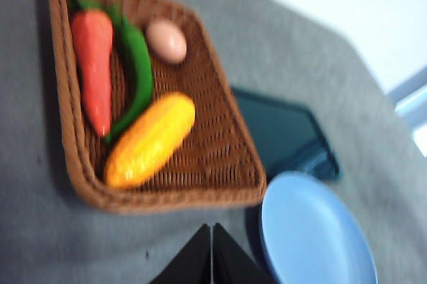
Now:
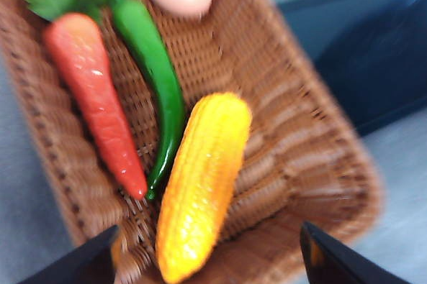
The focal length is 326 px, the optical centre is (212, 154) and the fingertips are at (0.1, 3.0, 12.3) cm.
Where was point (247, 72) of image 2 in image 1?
[195, 103]
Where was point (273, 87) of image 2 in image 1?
[211, 115]
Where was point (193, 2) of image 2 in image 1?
[174, 52]
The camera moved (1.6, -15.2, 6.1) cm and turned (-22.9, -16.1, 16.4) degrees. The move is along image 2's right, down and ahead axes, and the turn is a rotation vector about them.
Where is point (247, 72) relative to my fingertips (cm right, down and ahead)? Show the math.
Match in image 1: (195, 103)
Lens distortion: small
With the camera's turn undone = (195, 103) rotated by (22.9, 16.1, -16.4) degrees = (255, -55)
Disparity in y = -55 - 72 = -127 px
Pixels from centre = -55 - 154 = -209 px
Depth = (focal length * move down - pixels from centre * move ahead) / disparity = (326 * (-15.2) - (-209) * 6.1) / (-127) = (-4955.2 - (-1274.9)) / (-127) = -3680.3 / (-127) = 29.0 cm
Right of the camera = (x - centre x) * depth / focal length = (247 - 212) * 29.0 / 326 = 3.1 cm
Down from the camera = (y - centre y) * depth / focal length = (72 - 154) * 29.0 / 326 = -7.3 cm
From the fingertips = (right, down, depth) - fingertips = (3.1, -7.3, 29.0) - (0.1, 3.0, 12.3) = (3.0, -10.3, 16.7) cm
Would the fingertips close on that exact spot? no
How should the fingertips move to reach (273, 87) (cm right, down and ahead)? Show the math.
Match in image 1: (211, 115)
Lens distortion: small
With the camera's turn undone = (211, 115) rotated by (22.9, 16.1, -16.4) degrees = (277, -48)
Disparity in y = -48 - 87 = -135 px
Pixels from centre = -48 - 154 = -202 px
Depth = (focal length * move down - pixels from centre * move ahead) / disparity = (326 * (-15.2) - (-202) * 6.1) / (-135) = (-4955.2 - (-1232.2)) / (-135) = -3723 / (-135) = 27.6 cm
Right of the camera = (x - centre x) * depth / focal length = (273 - 212) * 27.6 / 326 = 5.2 cm
Down from the camera = (y - centre y) * depth / focal length = (87 - 154) * 27.6 / 326 = -5.7 cm
From the fingertips = (right, down, depth) - fingertips = (5.2, -5.7, 27.6) - (0.1, 3.0, 12.3) = (5.1, -8.7, 15.3) cm
Would the fingertips close on that exact spot? no
